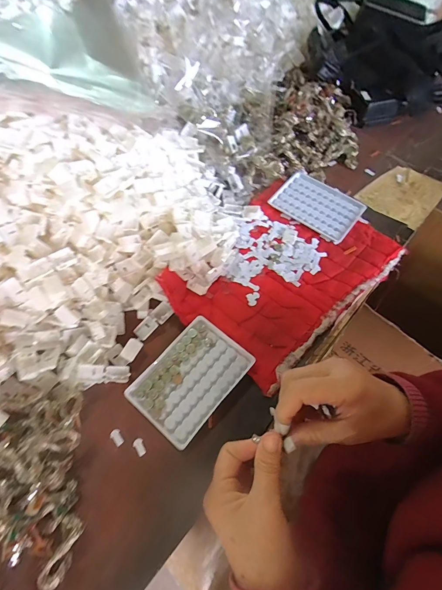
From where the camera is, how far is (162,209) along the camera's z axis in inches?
16.51

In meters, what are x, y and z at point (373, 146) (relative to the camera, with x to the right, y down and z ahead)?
(0.284, -0.273, 0.585)

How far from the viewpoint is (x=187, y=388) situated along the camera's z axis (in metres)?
0.366

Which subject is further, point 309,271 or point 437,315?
point 437,315

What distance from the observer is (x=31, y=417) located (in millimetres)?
341

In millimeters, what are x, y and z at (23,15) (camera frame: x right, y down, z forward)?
(-352, -499, 591)

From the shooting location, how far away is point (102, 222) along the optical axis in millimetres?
390

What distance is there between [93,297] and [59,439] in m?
0.161

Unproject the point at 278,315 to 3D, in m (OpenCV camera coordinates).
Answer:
(0.076, 0.028, 0.414)

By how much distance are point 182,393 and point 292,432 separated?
0.145 metres

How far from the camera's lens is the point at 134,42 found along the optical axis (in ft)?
1.909

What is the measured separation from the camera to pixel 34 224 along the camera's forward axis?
1.257 ft

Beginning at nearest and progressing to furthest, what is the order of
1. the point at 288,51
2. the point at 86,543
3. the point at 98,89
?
the point at 86,543
the point at 98,89
the point at 288,51

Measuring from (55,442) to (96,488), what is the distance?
64 mm

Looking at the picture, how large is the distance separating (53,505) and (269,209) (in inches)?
17.89

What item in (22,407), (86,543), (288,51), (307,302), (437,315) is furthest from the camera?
(437,315)

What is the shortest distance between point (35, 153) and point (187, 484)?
16.08 inches

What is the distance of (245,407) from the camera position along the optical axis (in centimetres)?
35.8

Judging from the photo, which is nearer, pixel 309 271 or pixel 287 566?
pixel 287 566

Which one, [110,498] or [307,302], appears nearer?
[110,498]

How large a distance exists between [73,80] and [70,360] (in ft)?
1.636

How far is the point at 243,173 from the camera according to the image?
0.550 m

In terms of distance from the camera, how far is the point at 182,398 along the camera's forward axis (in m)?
0.361
